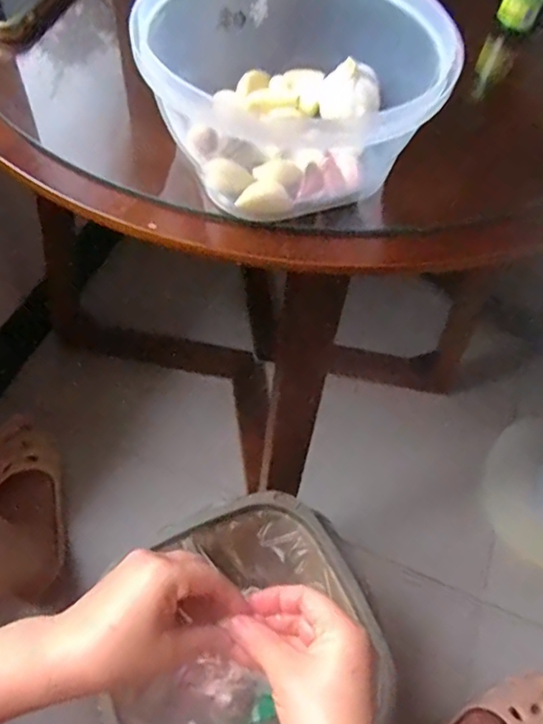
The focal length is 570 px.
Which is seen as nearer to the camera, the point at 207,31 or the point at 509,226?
the point at 207,31

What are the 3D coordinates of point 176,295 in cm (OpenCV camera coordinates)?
(-15.8, -11.1, 93.3)

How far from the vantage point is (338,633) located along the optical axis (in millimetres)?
331

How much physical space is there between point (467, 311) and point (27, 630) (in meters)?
0.778

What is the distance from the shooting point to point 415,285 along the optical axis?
893mm

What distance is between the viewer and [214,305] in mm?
935

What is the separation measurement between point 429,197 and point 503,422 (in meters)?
0.390

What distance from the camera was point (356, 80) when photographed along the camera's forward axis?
31.6 centimetres

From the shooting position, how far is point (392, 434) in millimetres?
982

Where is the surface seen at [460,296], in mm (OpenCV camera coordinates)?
(295, -103, 904)

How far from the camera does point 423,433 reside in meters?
0.983

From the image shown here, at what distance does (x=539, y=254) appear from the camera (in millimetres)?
868

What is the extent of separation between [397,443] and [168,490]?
393 millimetres

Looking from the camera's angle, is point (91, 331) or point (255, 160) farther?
point (91, 331)

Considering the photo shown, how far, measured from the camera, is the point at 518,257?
87.0cm

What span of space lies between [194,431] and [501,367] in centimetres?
51.5

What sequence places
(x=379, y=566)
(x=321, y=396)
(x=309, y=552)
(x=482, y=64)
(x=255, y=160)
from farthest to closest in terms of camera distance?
1. (x=321, y=396)
2. (x=379, y=566)
3. (x=309, y=552)
4. (x=482, y=64)
5. (x=255, y=160)

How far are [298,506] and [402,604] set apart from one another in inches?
14.94

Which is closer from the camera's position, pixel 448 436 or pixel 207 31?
pixel 207 31

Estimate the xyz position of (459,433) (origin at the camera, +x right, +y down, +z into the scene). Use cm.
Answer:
(31.6, 11.9, 97.4)

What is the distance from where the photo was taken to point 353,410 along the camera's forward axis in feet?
3.188

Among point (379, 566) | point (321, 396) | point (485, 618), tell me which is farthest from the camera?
point (321, 396)

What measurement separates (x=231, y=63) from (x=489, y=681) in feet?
2.502
